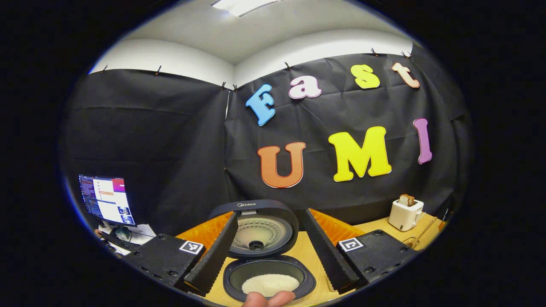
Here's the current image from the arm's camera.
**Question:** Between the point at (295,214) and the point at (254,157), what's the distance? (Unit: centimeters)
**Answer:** 47.1 cm

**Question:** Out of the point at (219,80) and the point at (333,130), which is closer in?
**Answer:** the point at (333,130)

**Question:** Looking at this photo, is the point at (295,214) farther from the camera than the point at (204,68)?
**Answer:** nope

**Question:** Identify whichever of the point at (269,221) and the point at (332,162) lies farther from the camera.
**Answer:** the point at (332,162)

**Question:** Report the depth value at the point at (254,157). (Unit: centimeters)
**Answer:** 86.6 cm

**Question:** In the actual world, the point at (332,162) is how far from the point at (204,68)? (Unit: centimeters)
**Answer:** 168.6 cm

